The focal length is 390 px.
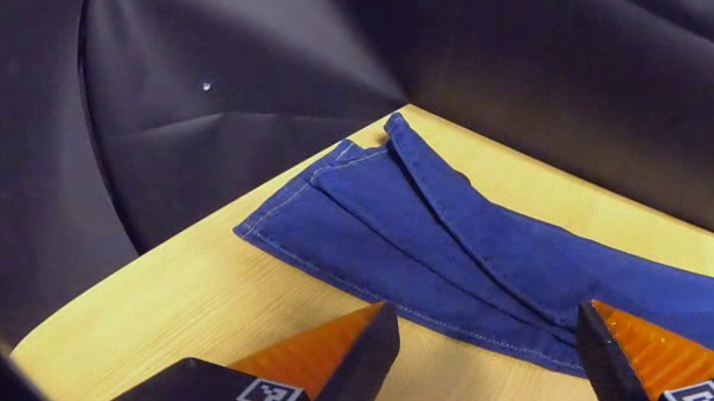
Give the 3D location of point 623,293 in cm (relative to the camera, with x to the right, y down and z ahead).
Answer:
(22.1, 10.6, 26.5)

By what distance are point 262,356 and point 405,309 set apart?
0.20m

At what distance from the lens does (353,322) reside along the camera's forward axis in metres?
0.14

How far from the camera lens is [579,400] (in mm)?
212

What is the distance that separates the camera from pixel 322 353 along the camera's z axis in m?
0.12

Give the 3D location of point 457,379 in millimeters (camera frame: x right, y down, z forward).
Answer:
(59, 151, 244)

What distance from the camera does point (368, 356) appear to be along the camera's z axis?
12.4cm

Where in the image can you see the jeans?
[494,262]

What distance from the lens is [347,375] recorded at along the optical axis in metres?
0.11

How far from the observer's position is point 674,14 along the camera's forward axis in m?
0.19

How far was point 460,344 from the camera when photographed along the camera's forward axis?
0.27 meters

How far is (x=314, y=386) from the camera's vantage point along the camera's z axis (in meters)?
0.10

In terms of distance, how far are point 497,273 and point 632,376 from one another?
23.2 cm

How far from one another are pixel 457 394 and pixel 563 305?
0.12 meters
